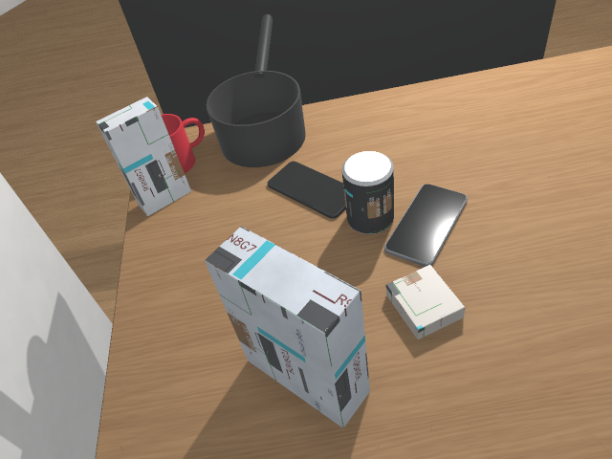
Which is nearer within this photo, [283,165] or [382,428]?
[382,428]

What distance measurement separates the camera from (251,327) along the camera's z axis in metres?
0.590

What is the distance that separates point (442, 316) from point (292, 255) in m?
0.252

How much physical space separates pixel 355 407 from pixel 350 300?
20.3 cm

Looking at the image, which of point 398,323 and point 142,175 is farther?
point 142,175

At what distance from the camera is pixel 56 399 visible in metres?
1.152

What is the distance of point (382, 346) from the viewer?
0.684 metres

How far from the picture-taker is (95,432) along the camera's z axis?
4.260 feet

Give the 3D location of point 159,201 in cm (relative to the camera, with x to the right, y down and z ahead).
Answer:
(-25.1, -4.8, 90.4)

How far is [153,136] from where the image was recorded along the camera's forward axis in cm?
82.8

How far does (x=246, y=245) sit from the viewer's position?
54.6 cm

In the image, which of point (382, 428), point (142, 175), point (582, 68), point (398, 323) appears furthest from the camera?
point (582, 68)

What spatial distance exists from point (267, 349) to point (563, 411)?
34.4 centimetres

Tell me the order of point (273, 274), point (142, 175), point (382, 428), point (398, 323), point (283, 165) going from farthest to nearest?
1. point (283, 165)
2. point (142, 175)
3. point (398, 323)
4. point (382, 428)
5. point (273, 274)

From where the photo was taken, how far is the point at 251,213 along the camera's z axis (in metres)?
0.880

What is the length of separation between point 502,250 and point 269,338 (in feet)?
1.265

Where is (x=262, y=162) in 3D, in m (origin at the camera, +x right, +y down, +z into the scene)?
(-0.078, -0.121, 0.948)

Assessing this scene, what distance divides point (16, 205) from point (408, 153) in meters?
0.837

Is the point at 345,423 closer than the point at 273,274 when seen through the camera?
No

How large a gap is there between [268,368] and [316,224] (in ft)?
0.882

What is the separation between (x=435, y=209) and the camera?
2.693ft

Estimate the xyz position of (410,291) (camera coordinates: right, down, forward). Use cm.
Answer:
(14.0, 8.2, 70.5)

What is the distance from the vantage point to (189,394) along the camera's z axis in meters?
0.674
